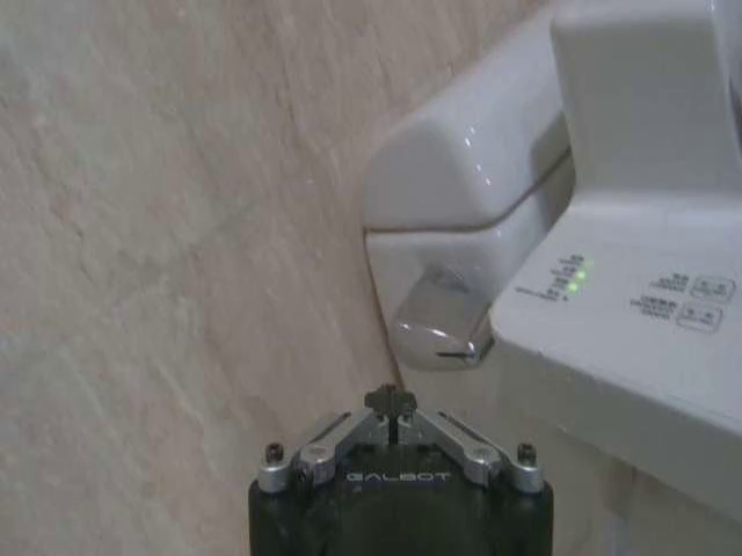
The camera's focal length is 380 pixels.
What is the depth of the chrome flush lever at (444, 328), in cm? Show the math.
Actual size ≈ 6.8 cm
Edges: (405, 301), (484, 355)
Size in the image = √((484 − 405)² + (355 − 301)²) = 96 px
Depth = focal length × actual size / size in the image = 380 × 6.8 / 96 = 26.9 cm
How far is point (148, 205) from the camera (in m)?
0.30
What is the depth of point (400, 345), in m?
0.29
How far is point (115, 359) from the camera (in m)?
0.29
